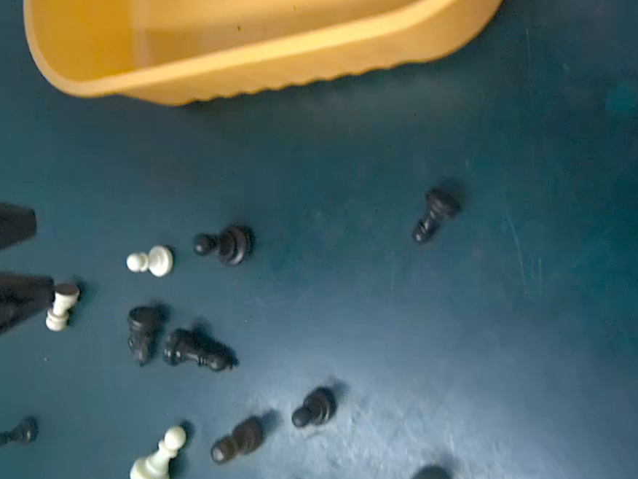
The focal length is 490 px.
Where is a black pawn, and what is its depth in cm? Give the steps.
Location: (247, 437)
Edge pixels: (215, 462), (261, 425)
Apparent span = sqrt((261 - 215)^2 + (462 - 425)^2) = 59 px
True span ≈ 3.0 cm
Distance from the camera = focal length * true span / apparent span = 490 * 3.0 / 59 = 24.9 cm
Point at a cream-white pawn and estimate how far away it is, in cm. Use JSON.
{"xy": [150, 476], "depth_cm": 27.3}
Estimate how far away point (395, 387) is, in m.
0.24
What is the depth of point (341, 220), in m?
0.25
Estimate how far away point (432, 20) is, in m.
0.17
